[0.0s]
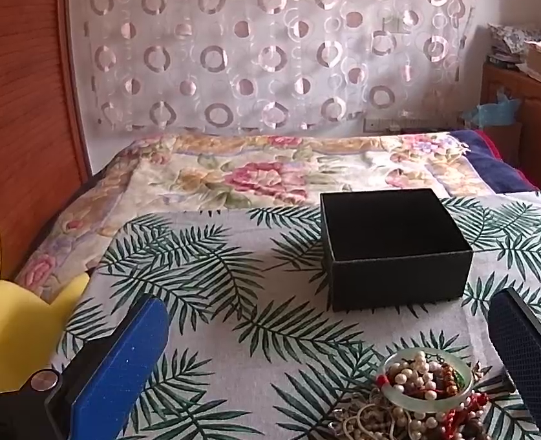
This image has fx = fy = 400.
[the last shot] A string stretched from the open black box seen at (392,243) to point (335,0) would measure 191.0 cm.
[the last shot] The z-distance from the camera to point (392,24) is 195.0 cm.
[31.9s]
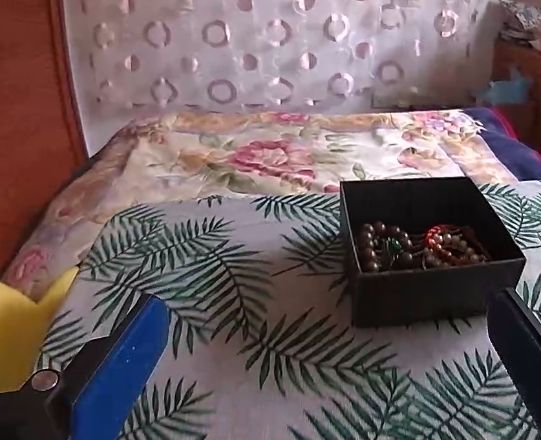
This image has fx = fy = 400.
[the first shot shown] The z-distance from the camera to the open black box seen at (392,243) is 44.1 cm.
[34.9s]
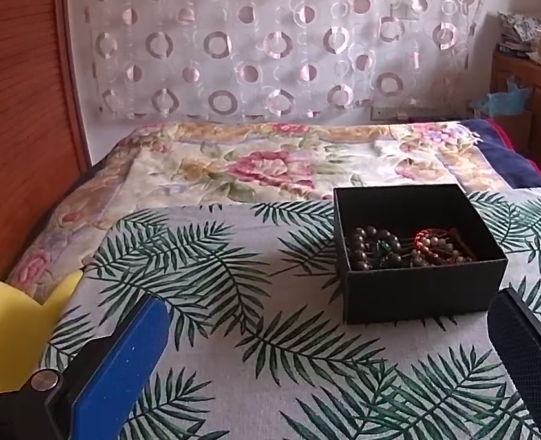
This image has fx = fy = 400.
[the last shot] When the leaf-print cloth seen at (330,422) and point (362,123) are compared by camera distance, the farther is point (362,123).
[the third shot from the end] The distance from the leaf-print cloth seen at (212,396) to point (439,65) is 227.5 cm.
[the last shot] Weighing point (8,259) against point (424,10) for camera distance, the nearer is point (8,259).
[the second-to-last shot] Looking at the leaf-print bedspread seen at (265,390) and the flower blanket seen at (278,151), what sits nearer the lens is the leaf-print bedspread.
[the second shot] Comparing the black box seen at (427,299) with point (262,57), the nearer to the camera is the black box seen at (427,299).
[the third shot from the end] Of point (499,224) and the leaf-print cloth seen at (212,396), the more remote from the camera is point (499,224).
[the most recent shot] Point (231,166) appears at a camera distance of 127.6 cm.
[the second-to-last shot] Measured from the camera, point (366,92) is 212.2 cm away.
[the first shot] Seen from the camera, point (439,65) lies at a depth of 203.6 cm.
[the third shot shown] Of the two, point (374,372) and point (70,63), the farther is point (70,63).
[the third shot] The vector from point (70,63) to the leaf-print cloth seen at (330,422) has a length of 132.9 cm.
